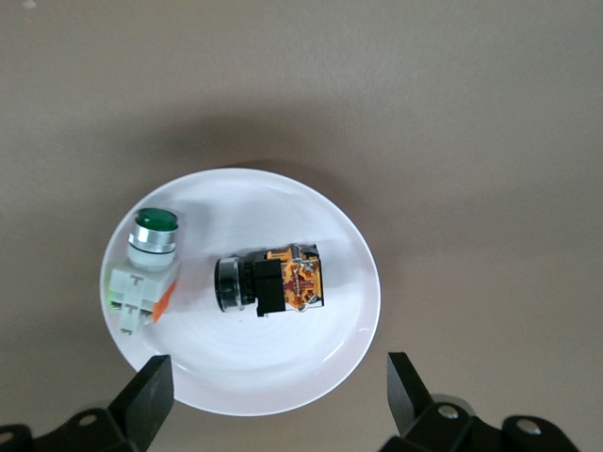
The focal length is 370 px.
[request] pixel <271, 115> further than 400 millimetres from cam
(yes/no)
[reply] no
[request] I need to know which of pixel <152, 25> and pixel <208, 422> is farther from the camera. Answer in a sentence.
[reply] I'd go with pixel <208, 422>.
[request] Roughly how far is pixel <152, 25> from the switch at <271, 281> in the actual scene (mm)? Tell me briefly.
[reply] Estimated: 167 millimetres.
[request] Tell me how far into the scene the switch at <271, 281> sits, measured from the camera. Give it in mm. Answer in a sentence.
[reply] Its depth is about 229 millimetres.
[request] How far away from the viewer does pixel <303, 67> sit (mm)? Tell me briefly.
[reply] Approximately 220 millimetres.
[request] Give me the depth of pixel <365, 112>. Give it in mm. Tell me briefly.
[reply] Depth: 229 millimetres.
[request] Using depth, how far is pixel <286, 163> from pixel <271, 115> (mm)? Tell me briefly.
[reply] Roughly 32 millimetres.
[request] 300 millimetres — is pixel <286, 163> closer than that to the camera? (yes/no)
[reply] yes
